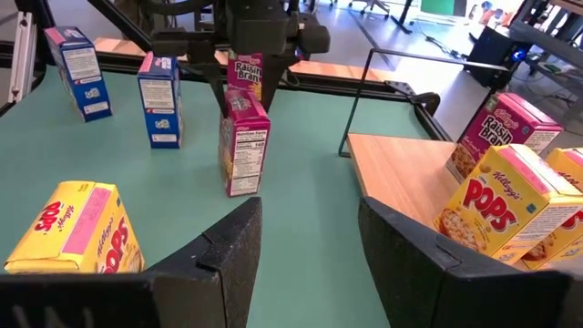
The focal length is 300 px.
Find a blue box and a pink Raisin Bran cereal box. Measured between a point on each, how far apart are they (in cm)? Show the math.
Blue box: at (71, 46), depth ≈ 40.2 cm
Pink Raisin Bran cereal box: at (246, 127), depth ≈ 32.6 cm
Offset across the image ≈ 27.9 cm
Depth offset = 40.2 - 32.6 = 7.6 cm
Straight-line distance = sqrt(offset across the image^2 + depth offset^2) = sqrt(27.9^2 + 7.6^2) = 28.9 cm
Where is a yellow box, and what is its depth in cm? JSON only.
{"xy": [513, 200], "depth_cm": 25.7}
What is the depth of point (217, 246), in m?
0.069
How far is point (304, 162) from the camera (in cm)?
47.4
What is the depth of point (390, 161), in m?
0.436
